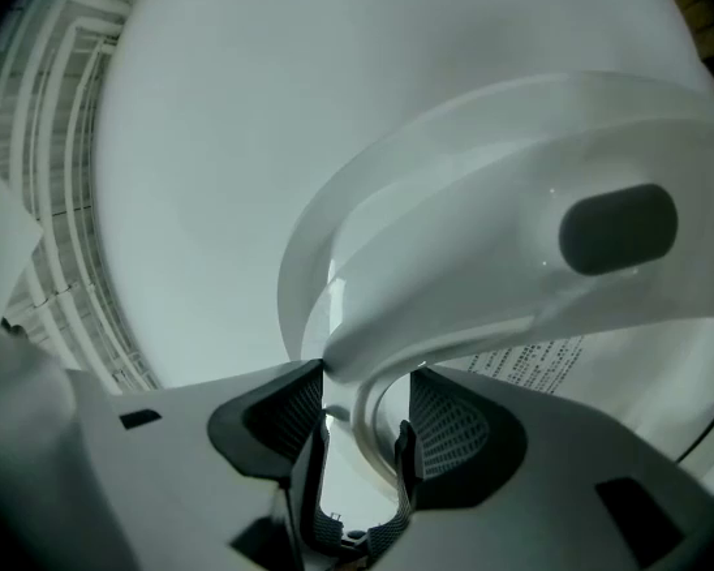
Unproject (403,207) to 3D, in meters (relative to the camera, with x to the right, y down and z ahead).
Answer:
(0.031, -0.053, 0.126)

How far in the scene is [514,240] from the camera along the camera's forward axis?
4.15 inches

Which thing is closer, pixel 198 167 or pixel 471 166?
pixel 471 166

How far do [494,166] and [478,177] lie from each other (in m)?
0.01

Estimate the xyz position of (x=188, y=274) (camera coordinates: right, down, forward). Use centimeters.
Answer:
(-28.2, -1.5, 27.7)

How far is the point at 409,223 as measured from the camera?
12.5 centimetres

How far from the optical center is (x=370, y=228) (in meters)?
0.14

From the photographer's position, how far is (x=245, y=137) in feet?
0.60

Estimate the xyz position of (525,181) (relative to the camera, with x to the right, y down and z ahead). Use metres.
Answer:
(0.113, -0.069, 0.096)

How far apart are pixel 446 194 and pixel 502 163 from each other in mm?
47

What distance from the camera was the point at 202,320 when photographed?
0.30 meters

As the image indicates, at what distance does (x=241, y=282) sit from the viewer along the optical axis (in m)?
0.25

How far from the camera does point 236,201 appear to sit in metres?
0.21

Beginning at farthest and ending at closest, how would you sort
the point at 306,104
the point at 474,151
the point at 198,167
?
the point at 198,167 > the point at 306,104 > the point at 474,151

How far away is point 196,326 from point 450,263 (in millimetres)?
429

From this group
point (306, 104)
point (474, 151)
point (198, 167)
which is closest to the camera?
point (474, 151)

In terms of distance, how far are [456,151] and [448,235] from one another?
6.0 cm

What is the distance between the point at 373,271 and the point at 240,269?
19.4 cm

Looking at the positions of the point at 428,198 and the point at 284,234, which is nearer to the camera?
the point at 428,198

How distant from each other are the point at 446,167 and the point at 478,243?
56 mm

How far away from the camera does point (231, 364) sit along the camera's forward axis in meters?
0.32

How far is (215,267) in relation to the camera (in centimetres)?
25.3

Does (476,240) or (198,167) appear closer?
(476,240)
